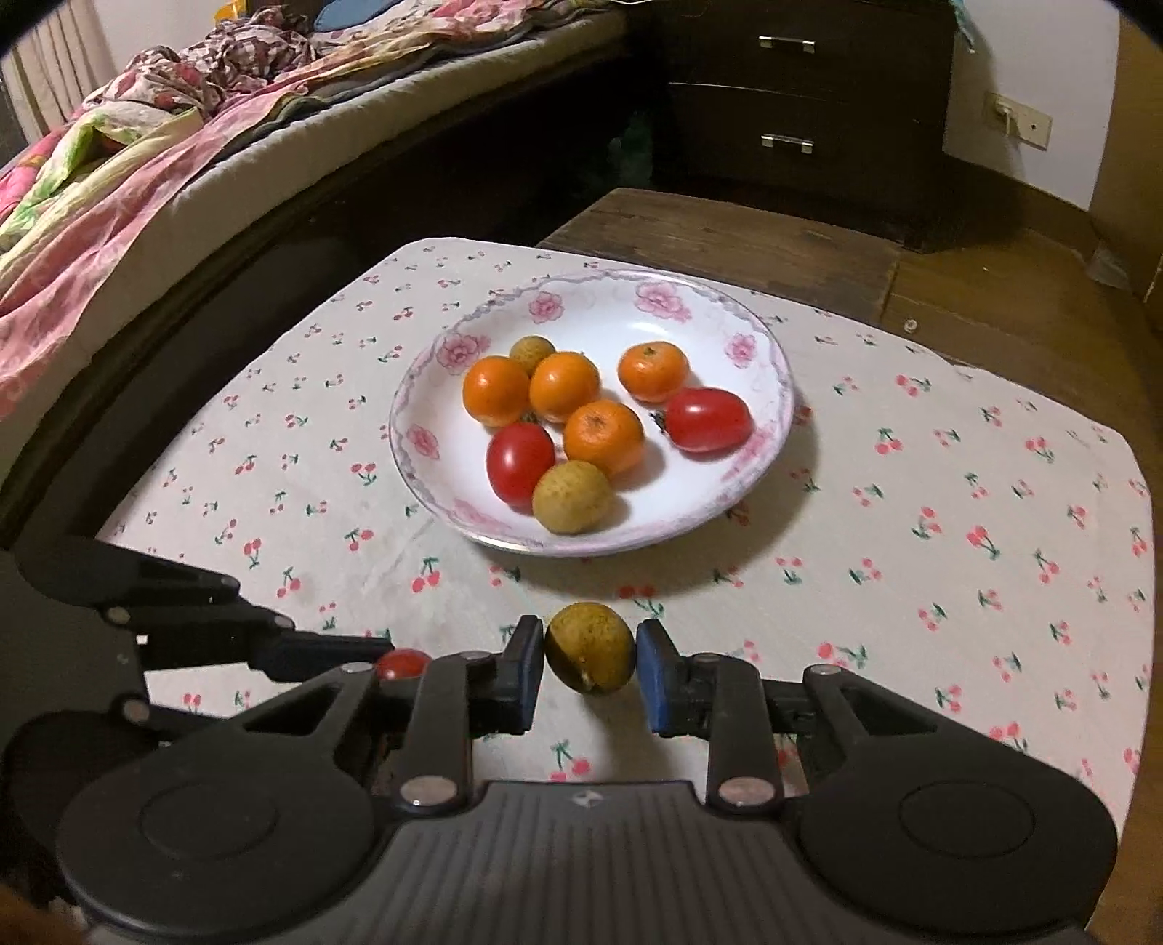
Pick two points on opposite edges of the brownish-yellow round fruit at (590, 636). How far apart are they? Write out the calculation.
Real size ≈ 2.5 cm
Opposite edges: (590, 602), (590, 694)
Size in the image = 694 - 602 = 92 px
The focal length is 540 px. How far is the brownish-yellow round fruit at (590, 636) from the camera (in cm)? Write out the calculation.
Distance = focal length * real size / size in the image = 540 * 2.5 / 92 = 14.7 cm
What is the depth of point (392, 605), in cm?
22.7
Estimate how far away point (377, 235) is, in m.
0.48
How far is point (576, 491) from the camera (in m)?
0.21
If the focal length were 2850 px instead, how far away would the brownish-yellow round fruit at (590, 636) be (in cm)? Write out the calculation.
Distance = focal length * real size / size in the image = 2850 * 2.5 / 92 = 77.4 cm
